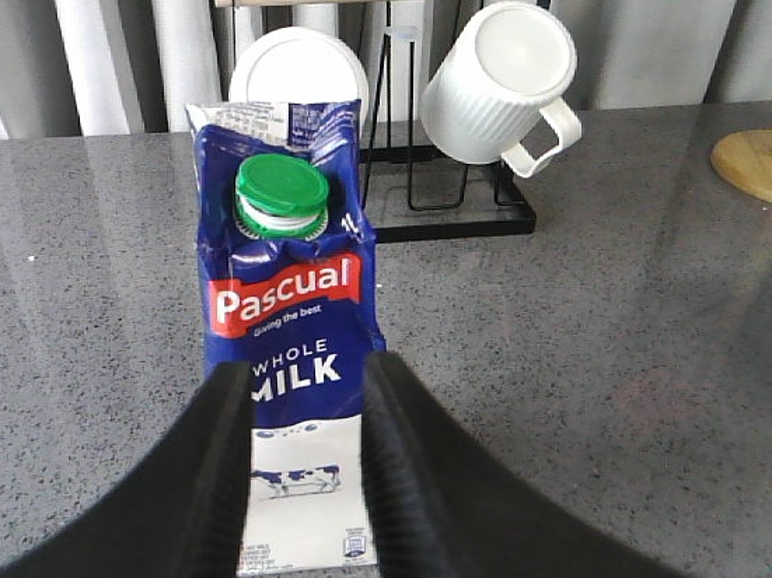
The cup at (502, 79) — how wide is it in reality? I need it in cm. 9.9 cm
